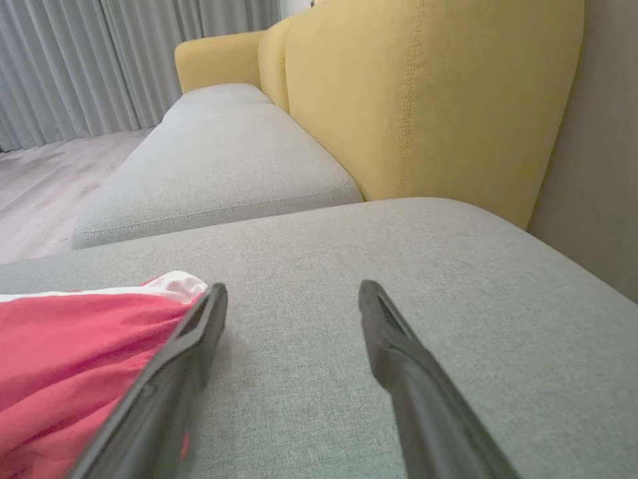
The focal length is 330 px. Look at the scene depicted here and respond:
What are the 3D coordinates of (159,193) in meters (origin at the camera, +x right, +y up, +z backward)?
(-0.299, 0.086, -0.593)

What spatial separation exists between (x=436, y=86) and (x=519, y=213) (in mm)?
309

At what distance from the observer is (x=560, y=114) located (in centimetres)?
57.1

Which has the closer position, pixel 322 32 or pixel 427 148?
pixel 427 148

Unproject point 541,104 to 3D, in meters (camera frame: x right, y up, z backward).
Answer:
(0.348, 0.210, -0.552)

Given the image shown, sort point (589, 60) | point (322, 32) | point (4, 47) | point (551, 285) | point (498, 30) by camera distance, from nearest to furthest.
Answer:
1. point (551, 285)
2. point (498, 30)
3. point (589, 60)
4. point (322, 32)
5. point (4, 47)

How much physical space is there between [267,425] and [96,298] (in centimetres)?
14.8

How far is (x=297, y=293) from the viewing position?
0.28 meters

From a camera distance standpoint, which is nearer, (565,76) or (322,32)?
(565,76)

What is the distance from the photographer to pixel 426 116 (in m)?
0.53

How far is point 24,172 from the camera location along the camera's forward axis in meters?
2.24

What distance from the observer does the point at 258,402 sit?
19.2 cm

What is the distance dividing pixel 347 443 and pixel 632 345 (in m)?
0.21

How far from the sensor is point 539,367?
0.22 m

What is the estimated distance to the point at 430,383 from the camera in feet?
0.23

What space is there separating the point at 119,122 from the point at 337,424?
12.847 ft

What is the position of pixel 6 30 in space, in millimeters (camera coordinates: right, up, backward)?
(-2774, 1882, -2669)

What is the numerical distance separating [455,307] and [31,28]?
4.12 meters

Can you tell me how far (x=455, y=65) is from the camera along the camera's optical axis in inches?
19.51

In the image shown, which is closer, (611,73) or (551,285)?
(551,285)

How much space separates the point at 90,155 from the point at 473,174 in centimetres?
290.1

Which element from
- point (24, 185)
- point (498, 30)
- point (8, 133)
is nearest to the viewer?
point (498, 30)

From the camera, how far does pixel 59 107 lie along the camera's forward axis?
3.05 m
